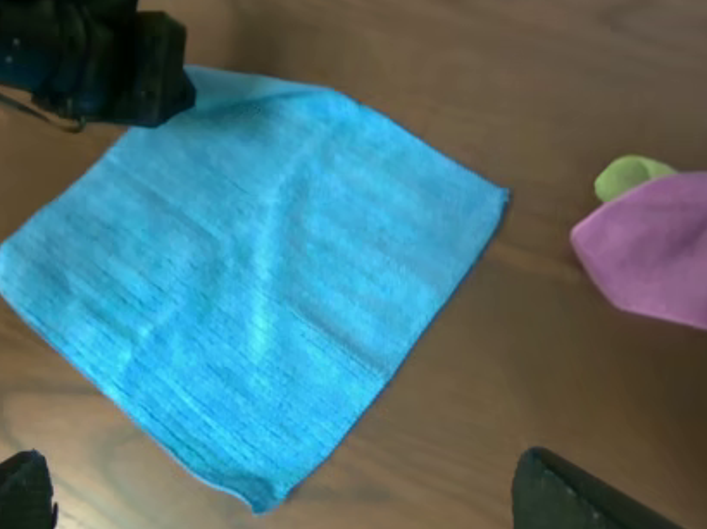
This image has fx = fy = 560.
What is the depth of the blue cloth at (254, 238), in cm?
43.6
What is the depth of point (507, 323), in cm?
39.1
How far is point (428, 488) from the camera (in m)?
0.359
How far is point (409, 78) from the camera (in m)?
0.470
